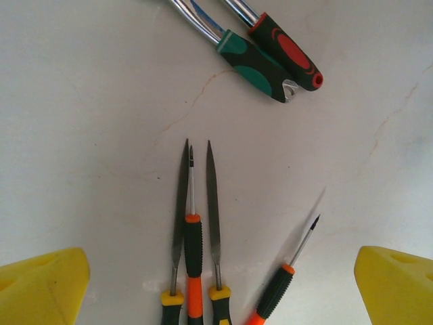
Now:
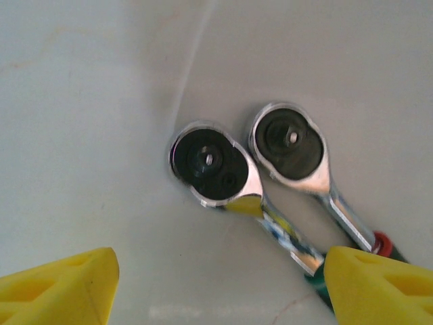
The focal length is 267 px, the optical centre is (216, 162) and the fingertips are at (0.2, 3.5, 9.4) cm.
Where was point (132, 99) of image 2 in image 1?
out of view
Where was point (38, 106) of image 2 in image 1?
out of view
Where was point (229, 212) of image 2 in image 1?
[154, 3]
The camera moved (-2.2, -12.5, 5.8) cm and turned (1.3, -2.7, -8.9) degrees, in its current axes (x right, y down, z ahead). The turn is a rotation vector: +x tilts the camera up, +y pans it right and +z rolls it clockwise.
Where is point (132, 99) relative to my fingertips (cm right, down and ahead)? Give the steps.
In image 1: out of view, so can't triangulate
Depth ≈ 10.1 cm
Right of the camera = (x − centre x) × depth ÷ focal length = (132 − 216) × 10.1 ÷ 267 = -3.2 cm
Down from the camera = (y − centre y) × depth ÷ focal length = (99 − 162) × 10.1 ÷ 267 = -2.4 cm
Offset = (right, down, depth) − fingertips = (-3.2, -2.4, 10.1) − (0.2, 3.5, 9.4) = (-3.4, -5.9, 0.7) cm
Between the fingers? no
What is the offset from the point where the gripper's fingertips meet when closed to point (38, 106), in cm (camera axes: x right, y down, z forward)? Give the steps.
In image 1: out of view, so can't triangulate
Depth ≈ 9.5 cm
Right of the camera = (x − centre x) × depth ÷ focal length = (38 − 216) × 9.5 ÷ 267 = -6.3 cm
Down from the camera = (y − centre y) × depth ÷ focal length = (106 − 162) × 9.5 ÷ 267 = -2.0 cm
Offset = (right, down, depth) − fingertips = (-6.3, -2.0, 9.5) − (0.2, 3.5, 9.4) = (-6.5, -5.5, 0.1) cm
Between the fingers? no
